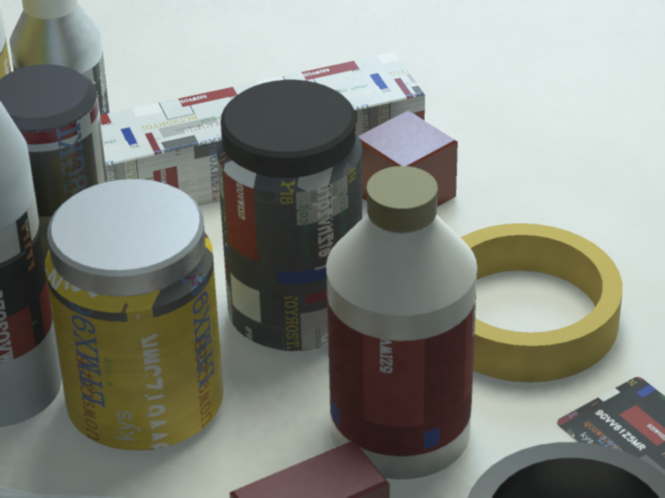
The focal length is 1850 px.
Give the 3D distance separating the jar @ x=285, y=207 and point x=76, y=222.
3.9 inches.

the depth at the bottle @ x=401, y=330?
31.2 inches.

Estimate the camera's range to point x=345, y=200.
34.1 inches.

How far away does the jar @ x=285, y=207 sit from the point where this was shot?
33.6 inches.

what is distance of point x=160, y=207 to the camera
32.7 inches.

